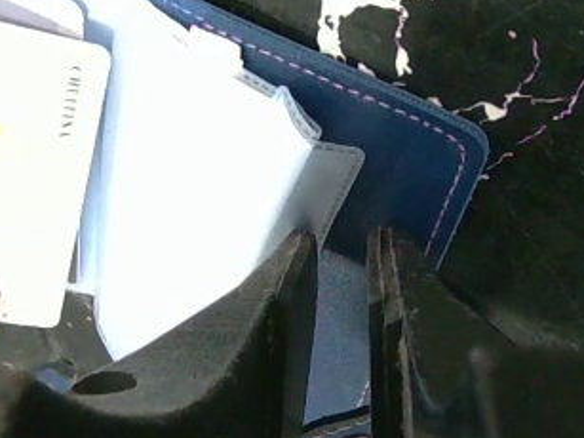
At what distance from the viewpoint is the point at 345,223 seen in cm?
15.4

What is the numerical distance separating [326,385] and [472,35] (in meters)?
0.10

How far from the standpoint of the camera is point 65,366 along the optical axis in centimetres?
26.8

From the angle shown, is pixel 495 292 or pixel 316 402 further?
pixel 316 402

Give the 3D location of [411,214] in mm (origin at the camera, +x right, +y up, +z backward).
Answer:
(24, 1, -145)

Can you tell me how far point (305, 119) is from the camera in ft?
0.46

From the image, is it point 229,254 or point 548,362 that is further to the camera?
point 229,254

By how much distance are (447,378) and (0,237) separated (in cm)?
13.1

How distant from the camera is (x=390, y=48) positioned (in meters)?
0.13

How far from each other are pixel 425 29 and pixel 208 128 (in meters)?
0.05

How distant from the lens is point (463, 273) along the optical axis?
150 millimetres

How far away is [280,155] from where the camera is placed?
144 millimetres

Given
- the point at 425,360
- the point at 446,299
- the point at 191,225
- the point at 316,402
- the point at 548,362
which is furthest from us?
the point at 316,402

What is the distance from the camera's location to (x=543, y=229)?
0.13 m

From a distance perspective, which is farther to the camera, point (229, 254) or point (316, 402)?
point (316, 402)

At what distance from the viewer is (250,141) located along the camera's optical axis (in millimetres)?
145

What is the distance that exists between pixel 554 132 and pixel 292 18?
0.169 feet

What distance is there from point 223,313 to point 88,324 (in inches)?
6.13

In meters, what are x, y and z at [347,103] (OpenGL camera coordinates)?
(0.010, 0.021, -0.137)

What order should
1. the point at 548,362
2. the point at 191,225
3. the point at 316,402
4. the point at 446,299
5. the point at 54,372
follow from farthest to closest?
the point at 54,372 → the point at 316,402 → the point at 191,225 → the point at 446,299 → the point at 548,362

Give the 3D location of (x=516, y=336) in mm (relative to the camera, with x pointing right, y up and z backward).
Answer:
(46, -24, -152)

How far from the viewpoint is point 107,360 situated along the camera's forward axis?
25.3 centimetres

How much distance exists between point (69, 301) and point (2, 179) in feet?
0.27
